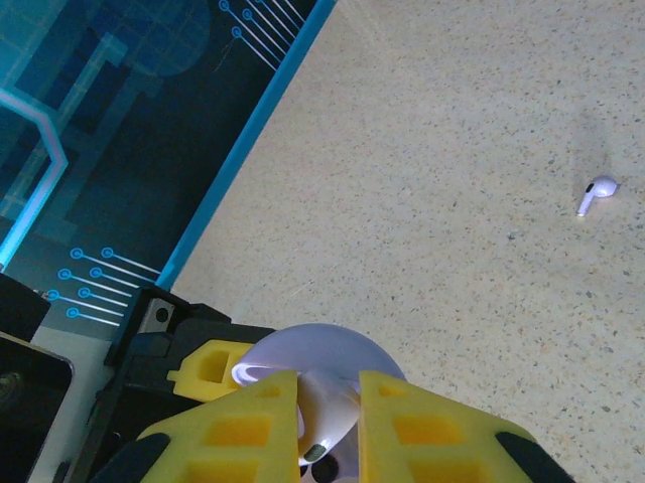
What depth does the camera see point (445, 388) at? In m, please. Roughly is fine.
Roughly 0.31 metres from the viewpoint.
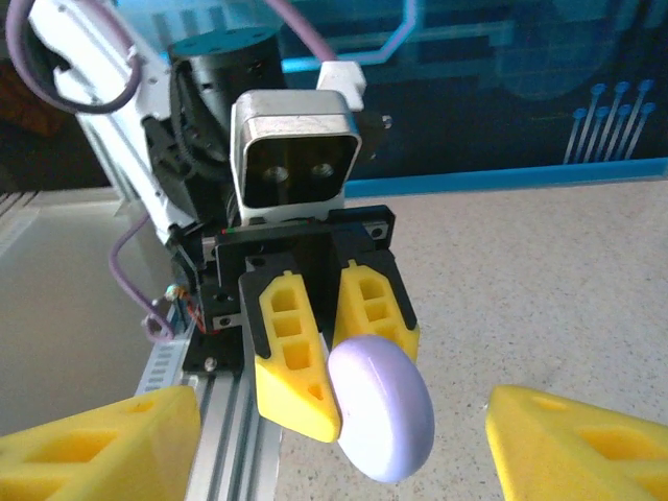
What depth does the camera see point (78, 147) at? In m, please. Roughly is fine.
Roughly 1.92 metres from the viewpoint.
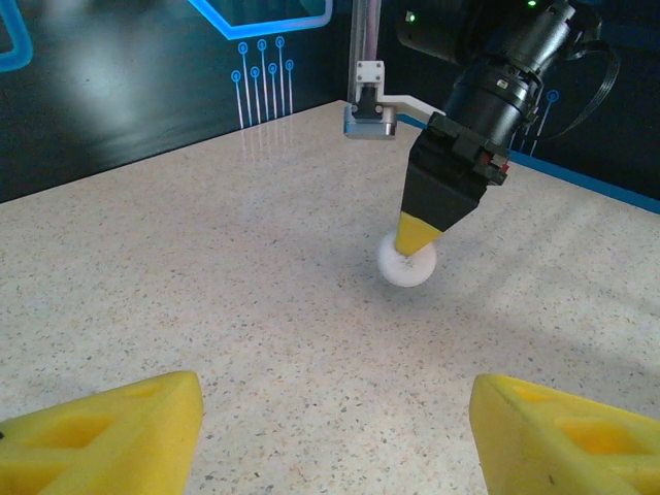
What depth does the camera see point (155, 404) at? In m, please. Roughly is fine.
Roughly 0.07 metres from the viewpoint.
